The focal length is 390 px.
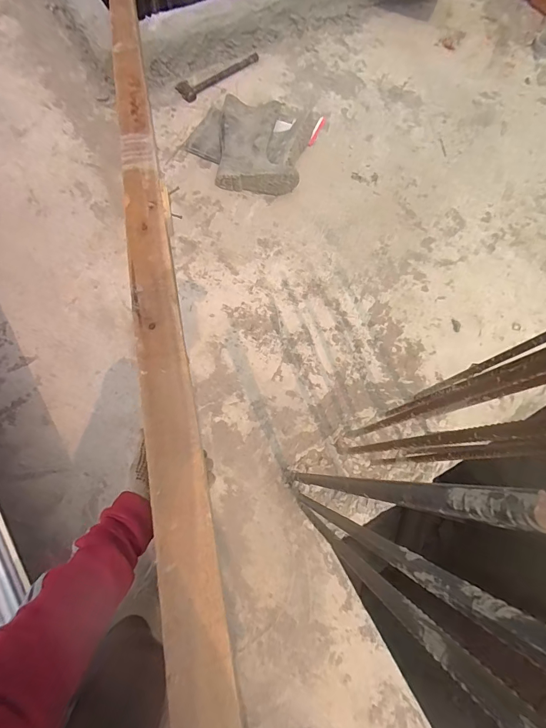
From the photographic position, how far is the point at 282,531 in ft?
3.384

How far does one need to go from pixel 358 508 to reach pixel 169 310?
0.772 metres

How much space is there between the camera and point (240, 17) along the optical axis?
4.772ft

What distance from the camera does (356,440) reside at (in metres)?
1.094

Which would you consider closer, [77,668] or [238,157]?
[77,668]

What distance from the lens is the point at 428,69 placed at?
1.548 meters

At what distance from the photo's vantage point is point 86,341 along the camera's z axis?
1133 millimetres

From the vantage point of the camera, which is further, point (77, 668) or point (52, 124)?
point (52, 124)

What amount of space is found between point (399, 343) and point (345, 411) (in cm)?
28.4

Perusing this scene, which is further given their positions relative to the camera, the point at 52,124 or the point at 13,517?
the point at 52,124

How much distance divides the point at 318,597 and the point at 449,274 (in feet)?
3.434

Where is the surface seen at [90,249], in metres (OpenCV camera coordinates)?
(-0.582, -0.368, 1.242)

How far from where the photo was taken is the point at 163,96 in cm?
143.3

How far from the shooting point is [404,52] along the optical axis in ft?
5.165

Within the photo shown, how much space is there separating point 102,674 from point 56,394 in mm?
739

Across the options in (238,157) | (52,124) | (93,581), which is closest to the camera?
(93,581)

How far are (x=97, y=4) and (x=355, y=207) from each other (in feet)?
3.870

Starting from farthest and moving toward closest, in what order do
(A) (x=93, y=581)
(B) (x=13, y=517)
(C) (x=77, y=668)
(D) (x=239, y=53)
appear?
(D) (x=239, y=53) → (B) (x=13, y=517) → (A) (x=93, y=581) → (C) (x=77, y=668)

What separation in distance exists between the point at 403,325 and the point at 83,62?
1544 mm

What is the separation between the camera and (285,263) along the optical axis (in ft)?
4.104

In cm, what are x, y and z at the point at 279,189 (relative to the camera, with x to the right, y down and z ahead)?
(2.2, -57.6, 128.1)

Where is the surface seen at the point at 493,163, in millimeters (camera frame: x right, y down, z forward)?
(808, -736, 1424)

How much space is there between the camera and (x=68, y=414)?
105.9 centimetres
